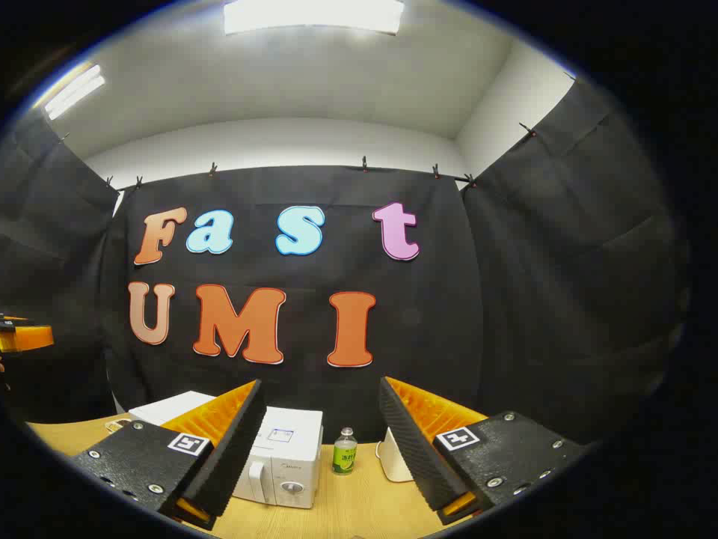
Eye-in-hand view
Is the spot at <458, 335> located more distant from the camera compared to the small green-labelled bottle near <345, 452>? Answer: Yes
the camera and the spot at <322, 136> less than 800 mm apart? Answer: No
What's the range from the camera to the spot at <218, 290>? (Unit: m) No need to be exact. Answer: 0.76 m
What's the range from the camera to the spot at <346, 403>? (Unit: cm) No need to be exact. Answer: 71 cm
